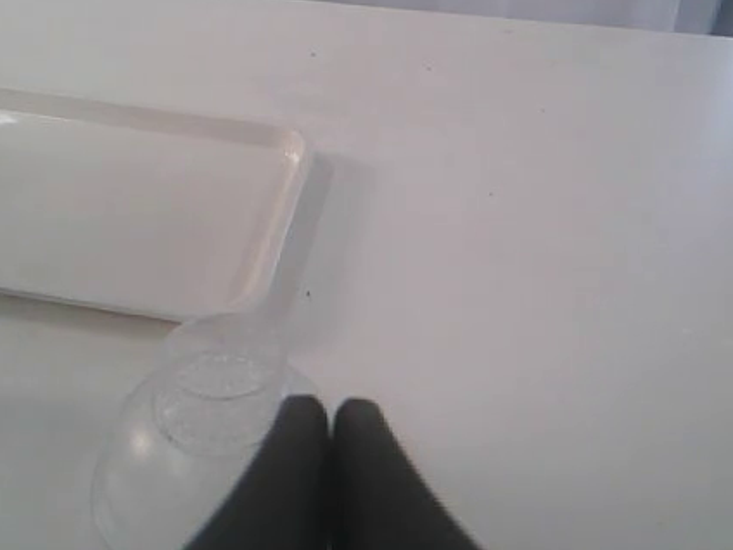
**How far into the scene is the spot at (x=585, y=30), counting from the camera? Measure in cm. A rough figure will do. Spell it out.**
Seventy-one centimetres.

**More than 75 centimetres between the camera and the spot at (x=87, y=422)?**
No.

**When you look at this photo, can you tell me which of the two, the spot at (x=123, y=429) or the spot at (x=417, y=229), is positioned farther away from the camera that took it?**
The spot at (x=417, y=229).

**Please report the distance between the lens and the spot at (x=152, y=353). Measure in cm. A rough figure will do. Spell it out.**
Thirty-seven centimetres.

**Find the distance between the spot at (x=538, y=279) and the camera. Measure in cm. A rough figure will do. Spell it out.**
Forty-three centimetres.

